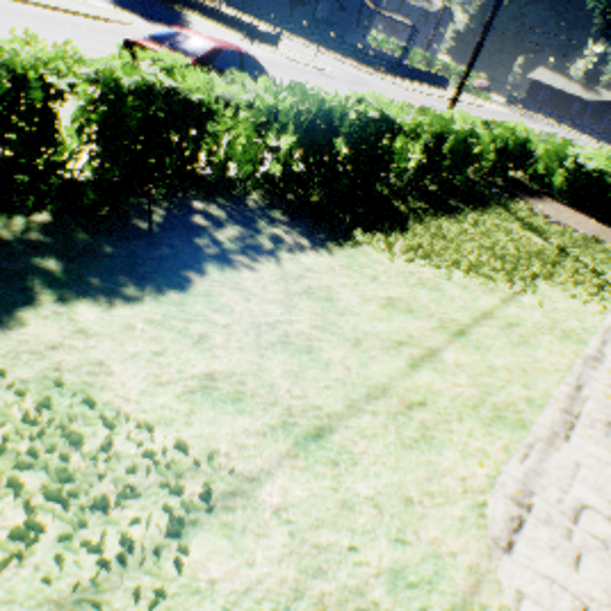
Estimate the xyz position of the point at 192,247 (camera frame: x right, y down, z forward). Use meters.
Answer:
(-1.36, -0.74, 8.70)

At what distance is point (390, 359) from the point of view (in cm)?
813

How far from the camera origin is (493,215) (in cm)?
1773

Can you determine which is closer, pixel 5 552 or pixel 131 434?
pixel 5 552

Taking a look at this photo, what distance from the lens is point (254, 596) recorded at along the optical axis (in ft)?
14.9

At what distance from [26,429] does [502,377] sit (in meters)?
5.78

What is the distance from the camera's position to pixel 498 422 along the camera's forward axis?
7.80 m

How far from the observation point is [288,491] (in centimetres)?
547

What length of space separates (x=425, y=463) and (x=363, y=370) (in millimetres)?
1345

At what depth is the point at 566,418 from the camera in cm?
858

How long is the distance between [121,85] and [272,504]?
4.64 m

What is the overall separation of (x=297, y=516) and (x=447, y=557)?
1.14m

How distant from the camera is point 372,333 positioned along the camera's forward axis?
8541 millimetres

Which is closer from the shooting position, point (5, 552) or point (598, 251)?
point (5, 552)

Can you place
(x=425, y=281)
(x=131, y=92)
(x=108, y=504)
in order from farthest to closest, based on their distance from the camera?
(x=425, y=281)
(x=131, y=92)
(x=108, y=504)

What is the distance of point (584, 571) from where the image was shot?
20.1 ft

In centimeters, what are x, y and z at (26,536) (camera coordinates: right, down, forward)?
(-151, 120, 415)

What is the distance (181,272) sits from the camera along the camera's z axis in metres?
7.95

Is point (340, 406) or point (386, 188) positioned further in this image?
point (386, 188)

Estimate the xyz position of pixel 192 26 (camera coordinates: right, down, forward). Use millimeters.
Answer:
(-5422, -13414, 32943)

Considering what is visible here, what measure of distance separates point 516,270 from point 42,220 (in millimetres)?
8942

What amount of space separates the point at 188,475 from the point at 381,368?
314cm

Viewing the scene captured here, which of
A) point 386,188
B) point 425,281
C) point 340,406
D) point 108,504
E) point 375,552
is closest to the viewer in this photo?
point 108,504
